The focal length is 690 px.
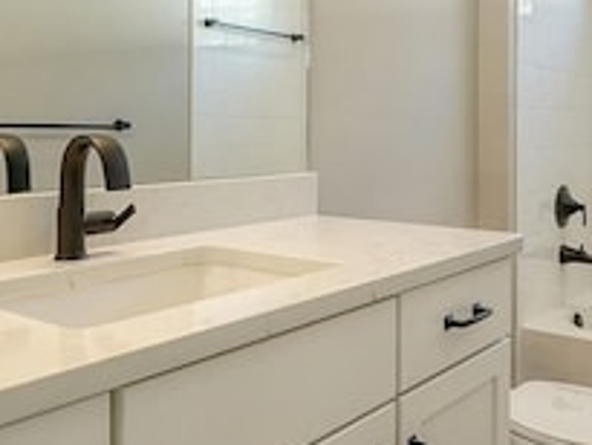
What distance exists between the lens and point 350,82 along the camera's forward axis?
5.71 ft

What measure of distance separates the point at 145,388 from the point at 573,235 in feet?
7.35

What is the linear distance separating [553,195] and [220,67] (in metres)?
1.48

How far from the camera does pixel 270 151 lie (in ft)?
5.18

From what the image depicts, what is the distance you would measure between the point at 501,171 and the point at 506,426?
3.52 feet

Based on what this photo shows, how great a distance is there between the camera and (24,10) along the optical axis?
3.86 ft

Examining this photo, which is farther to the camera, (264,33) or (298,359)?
(264,33)

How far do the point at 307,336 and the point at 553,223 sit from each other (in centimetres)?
184

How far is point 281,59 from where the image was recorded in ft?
5.19

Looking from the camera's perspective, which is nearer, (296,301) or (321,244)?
(296,301)

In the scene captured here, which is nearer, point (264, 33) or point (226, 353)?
point (226, 353)

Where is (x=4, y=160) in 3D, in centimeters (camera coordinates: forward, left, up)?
(115, 43, 11)

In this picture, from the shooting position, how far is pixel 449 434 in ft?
3.73

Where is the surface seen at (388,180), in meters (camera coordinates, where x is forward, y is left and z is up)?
(1.89, -0.27, 0.12)

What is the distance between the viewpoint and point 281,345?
84 centimetres

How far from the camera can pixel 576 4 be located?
2.48 meters

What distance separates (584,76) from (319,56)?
1.48m

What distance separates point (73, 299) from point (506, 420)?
0.77m

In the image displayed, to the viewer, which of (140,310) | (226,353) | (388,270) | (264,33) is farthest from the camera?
(264,33)

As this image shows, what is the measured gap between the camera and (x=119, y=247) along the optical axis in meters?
1.27

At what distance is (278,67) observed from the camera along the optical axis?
158 cm

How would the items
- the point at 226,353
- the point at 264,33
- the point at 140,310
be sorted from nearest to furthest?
the point at 226,353
the point at 140,310
the point at 264,33

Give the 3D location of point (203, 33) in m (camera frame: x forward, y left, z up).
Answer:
(1.44, 0.18, 0.40)
